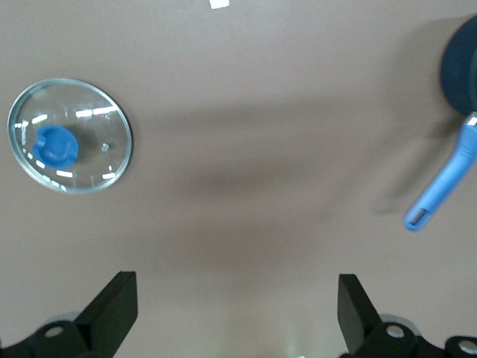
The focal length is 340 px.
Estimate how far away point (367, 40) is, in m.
0.475
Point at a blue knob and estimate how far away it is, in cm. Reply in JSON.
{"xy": [55, 148], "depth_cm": 45.3}
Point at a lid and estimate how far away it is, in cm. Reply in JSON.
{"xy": [69, 132], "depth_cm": 44.5}
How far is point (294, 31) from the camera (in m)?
0.466
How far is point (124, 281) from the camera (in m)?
0.137
